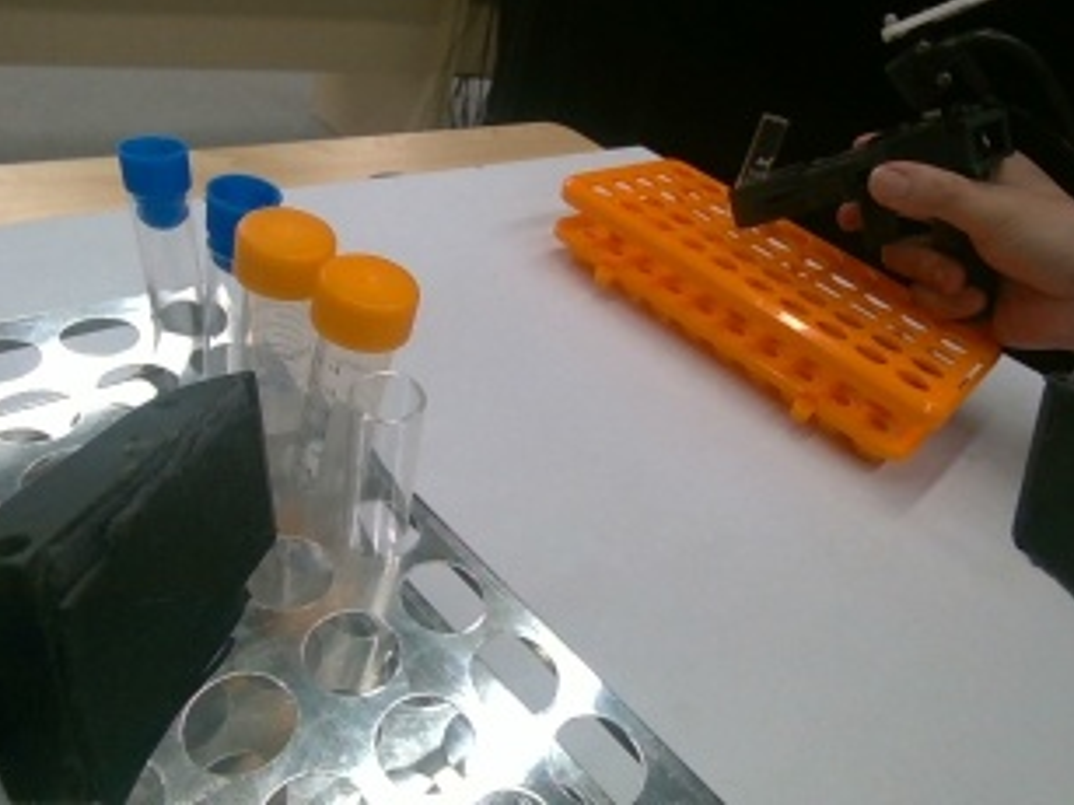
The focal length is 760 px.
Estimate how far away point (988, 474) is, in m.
0.404
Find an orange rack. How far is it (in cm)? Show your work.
Position in the image: (802, 316)
Opposite edges: (564, 192), (954, 411)
Apparent span = √((954 - 564)² + (411 - 192)²) = 447 px
Physical span ≈ 23.8 cm
Distance = focal length · physical span / apparent span = 760 · 23.8 / 447 = 40.5 cm
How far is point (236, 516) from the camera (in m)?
0.082
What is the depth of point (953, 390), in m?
0.365
